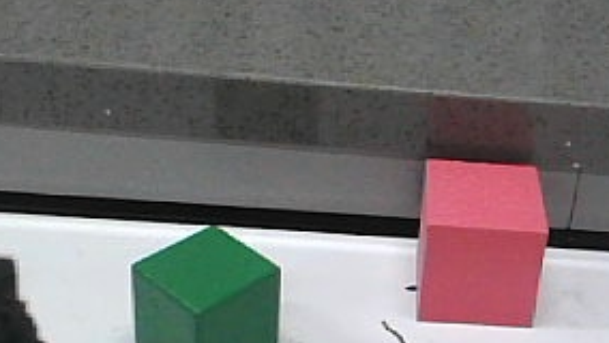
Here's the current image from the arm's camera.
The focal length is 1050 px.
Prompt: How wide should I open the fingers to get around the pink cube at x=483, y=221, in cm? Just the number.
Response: 6.0

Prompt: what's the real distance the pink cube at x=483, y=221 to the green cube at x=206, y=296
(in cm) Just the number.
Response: 13.4

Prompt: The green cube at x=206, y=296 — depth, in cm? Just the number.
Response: 45.5

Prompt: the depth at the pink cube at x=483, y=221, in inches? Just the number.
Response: 19.8

